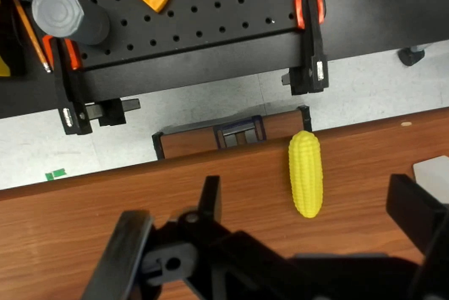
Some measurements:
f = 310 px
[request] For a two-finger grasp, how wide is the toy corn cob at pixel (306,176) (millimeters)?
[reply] That'd be about 33 mm.
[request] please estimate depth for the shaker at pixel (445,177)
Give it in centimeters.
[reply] Somewhere near 29.4 cm.
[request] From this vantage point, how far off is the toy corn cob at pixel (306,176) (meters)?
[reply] Roughly 0.311 m from the viewpoint.
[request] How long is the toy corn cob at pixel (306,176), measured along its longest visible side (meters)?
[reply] My estimate is 0.093 m.
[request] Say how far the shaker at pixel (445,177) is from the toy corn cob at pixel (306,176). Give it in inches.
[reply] About 5.1 in apart.
